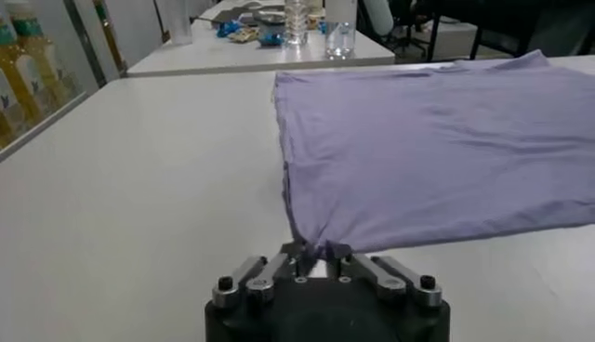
camera to point (172,208) distance pls
Tell me briefly.
The picture puts point (172,208) at a depth of 27.4 centimetres.

By how much does the camera's distance to point (475,124) exceed its distance to point (404,217)? Tell me briefly.
The range offset of point (475,124) beyond point (404,217) is 13.1 centimetres.

Find the real distance, not the image one, between point (463,251) and point (74,116). Tell me briefly.
As the crow flies, point (463,251) to point (74,116) is 52.1 centimetres.

From where this photo was taken, how far away is point (74,116)? Tell me briefly.
The distance between the lens and point (74,116) is 44.6 centimetres.

Is point (187,311) nearer to the point the photo was taken from than point (493,114)?
Yes.

